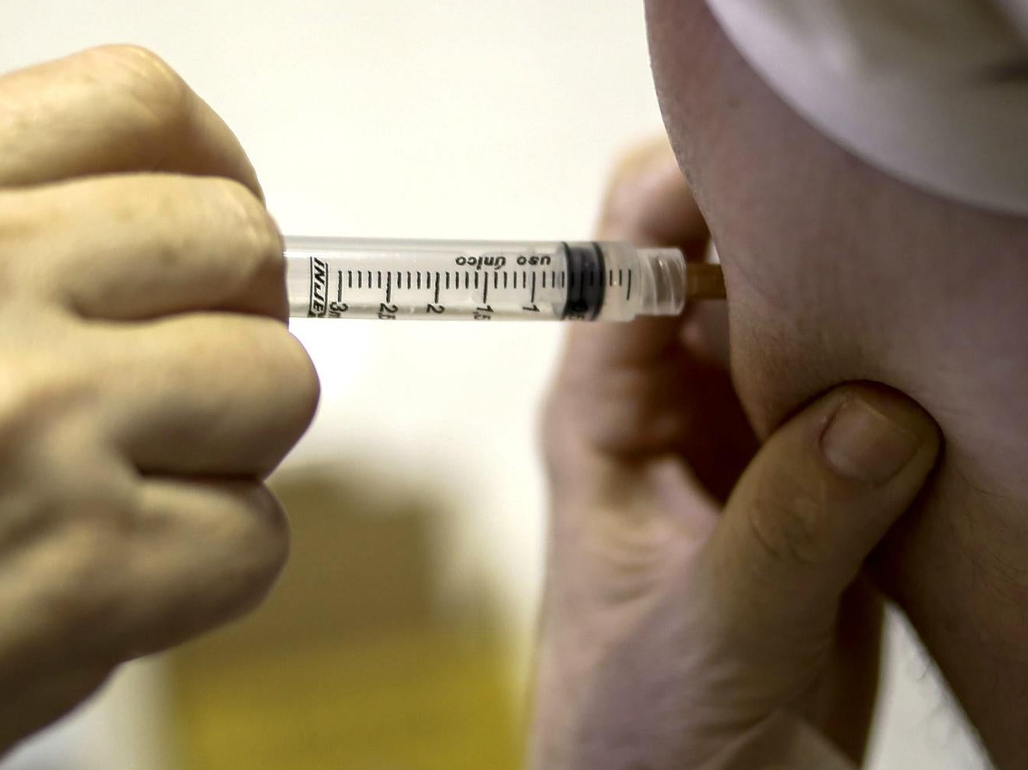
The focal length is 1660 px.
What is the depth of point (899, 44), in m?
0.15
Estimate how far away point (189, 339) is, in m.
0.20
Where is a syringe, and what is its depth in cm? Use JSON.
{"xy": [490, 279], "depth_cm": 24.6}
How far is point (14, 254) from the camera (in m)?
0.19
